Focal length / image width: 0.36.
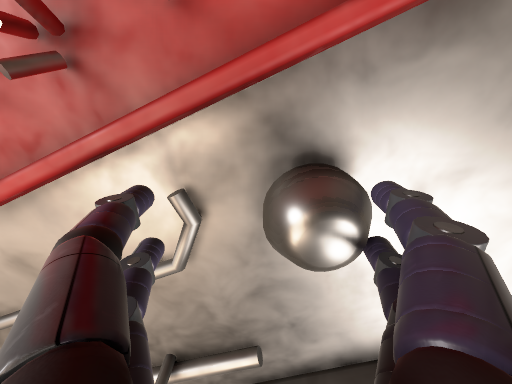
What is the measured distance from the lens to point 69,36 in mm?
127

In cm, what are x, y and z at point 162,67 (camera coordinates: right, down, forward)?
(-6.2, -8.3, 13.3)

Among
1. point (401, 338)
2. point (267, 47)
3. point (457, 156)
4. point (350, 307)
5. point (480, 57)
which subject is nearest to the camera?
point (401, 338)

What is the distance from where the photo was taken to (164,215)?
19.1cm

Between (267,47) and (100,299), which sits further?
(267,47)

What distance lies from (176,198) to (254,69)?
113 millimetres

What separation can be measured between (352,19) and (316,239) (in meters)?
0.13

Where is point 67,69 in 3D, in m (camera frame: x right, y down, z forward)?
(-0.127, -0.083, 0.135)

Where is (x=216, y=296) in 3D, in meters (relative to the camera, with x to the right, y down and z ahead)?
(-0.046, 0.122, 0.234)

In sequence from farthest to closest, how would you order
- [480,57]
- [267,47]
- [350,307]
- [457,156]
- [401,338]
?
[350,307] → [457,156] → [480,57] → [267,47] → [401,338]

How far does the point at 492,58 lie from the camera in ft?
0.44

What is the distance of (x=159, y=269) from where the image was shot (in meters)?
0.20

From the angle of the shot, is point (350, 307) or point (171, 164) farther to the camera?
point (350, 307)

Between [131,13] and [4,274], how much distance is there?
0.31 m

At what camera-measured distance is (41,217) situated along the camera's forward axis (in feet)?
0.64

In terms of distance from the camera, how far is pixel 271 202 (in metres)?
0.16

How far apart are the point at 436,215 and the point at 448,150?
0.12m

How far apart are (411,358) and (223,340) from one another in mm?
293

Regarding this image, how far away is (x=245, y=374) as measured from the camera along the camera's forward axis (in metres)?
0.30

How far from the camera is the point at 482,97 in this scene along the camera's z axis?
0.14 metres

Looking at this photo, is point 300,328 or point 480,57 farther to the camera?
point 300,328

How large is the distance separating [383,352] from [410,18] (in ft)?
0.62

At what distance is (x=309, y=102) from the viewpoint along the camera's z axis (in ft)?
0.49
